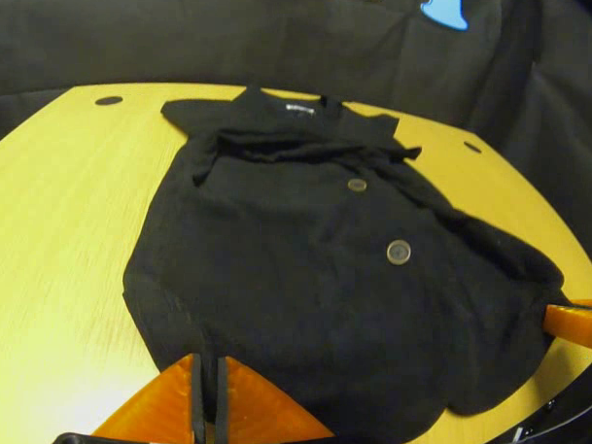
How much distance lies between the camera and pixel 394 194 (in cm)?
33.3

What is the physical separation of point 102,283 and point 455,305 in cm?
27.0

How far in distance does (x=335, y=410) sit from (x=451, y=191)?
0.369 m

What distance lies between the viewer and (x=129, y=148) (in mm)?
319

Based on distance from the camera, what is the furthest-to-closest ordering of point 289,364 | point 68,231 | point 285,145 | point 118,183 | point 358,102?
point 358,102
point 285,145
point 118,183
point 68,231
point 289,364

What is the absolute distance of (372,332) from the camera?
19.2 centimetres

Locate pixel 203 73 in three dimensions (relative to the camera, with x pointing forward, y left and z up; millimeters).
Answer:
(624, 194, 402)

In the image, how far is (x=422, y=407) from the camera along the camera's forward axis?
5.93 inches

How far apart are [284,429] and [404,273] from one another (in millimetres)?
186

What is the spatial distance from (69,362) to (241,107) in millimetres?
427

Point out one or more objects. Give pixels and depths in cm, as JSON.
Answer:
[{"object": "black buttoned garment", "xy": [331, 266], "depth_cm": 23.5}, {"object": "yellow wooden table", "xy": [11, 266], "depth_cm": 15.6}]

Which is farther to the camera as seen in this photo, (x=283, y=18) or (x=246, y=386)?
(x=283, y=18)

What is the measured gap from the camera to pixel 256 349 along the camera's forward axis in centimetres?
16.7

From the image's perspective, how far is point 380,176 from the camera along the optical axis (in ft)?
1.177

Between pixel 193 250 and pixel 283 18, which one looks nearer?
pixel 193 250

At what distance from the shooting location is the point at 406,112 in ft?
2.467

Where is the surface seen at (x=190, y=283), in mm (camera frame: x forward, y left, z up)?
(193, 70, -47)

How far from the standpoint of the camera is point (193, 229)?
0.758 feet
